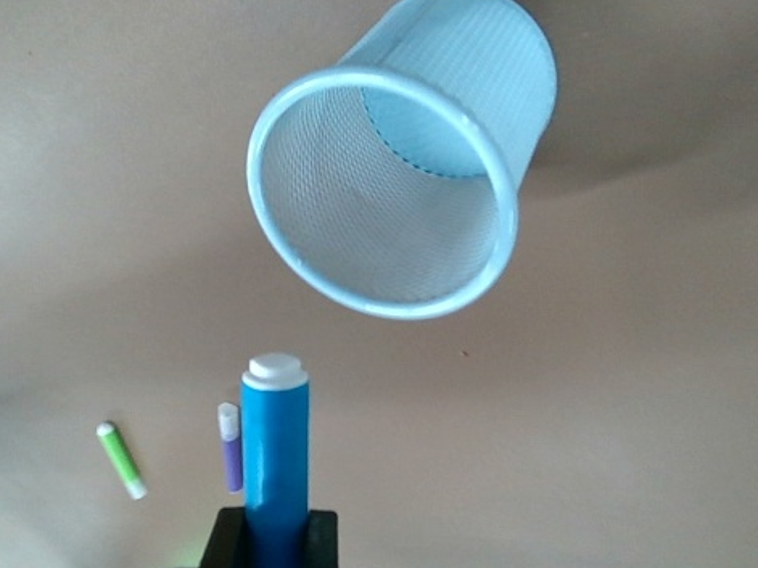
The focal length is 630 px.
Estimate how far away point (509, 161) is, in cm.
17.6
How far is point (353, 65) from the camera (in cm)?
16.6
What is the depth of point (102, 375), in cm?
58.0
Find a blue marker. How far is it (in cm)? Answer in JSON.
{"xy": [274, 391], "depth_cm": 13.6}
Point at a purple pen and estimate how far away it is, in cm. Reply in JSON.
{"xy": [227, 411], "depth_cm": 51.1}
